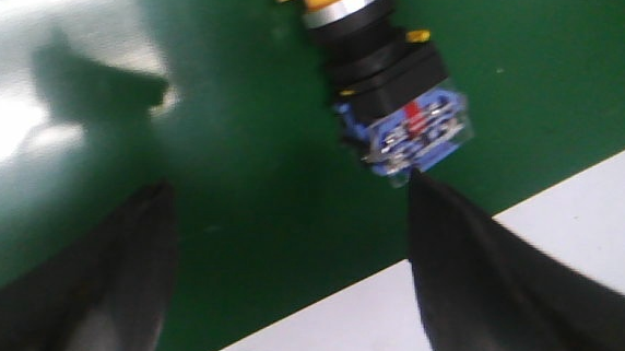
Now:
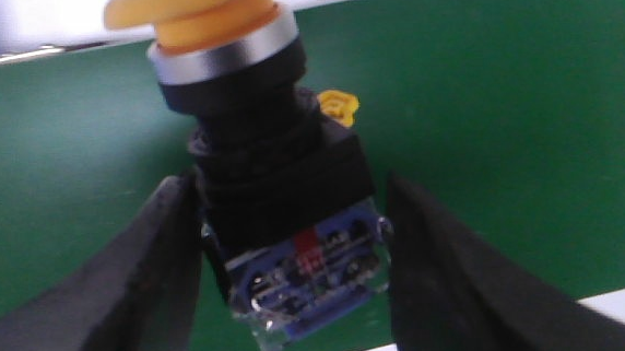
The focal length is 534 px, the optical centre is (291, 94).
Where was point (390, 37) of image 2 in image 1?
out of view
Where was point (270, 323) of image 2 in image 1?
moved
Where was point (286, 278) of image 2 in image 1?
moved
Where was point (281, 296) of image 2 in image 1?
moved
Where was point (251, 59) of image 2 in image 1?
moved
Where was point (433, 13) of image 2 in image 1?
out of view
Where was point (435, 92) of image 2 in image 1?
out of view
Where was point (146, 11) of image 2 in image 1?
moved
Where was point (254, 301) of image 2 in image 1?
moved
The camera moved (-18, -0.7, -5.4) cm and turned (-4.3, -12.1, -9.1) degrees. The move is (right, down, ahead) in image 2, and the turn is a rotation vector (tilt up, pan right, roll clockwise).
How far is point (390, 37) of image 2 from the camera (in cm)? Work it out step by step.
Match in image 1: out of view, so can't triangulate
Depth ≈ 22.4 cm
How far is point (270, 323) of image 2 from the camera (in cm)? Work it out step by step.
Match in image 1: it moved, so can't triangulate
Depth ≈ 12.0 cm
